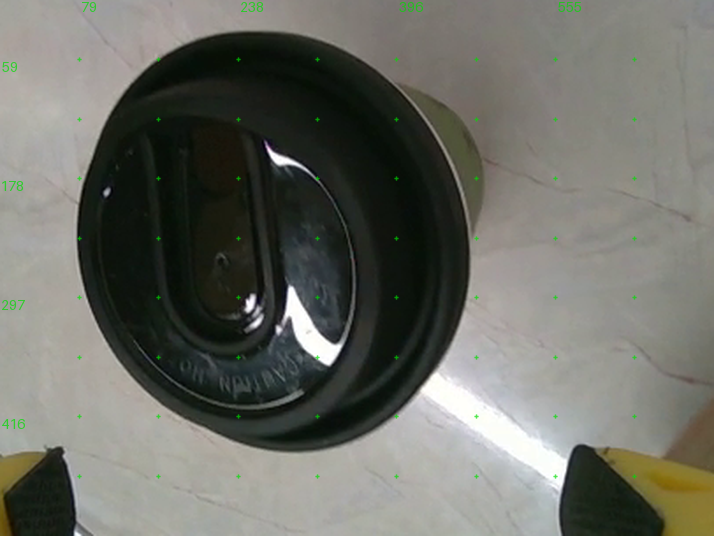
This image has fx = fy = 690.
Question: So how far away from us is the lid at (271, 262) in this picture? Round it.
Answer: approximately 5 in

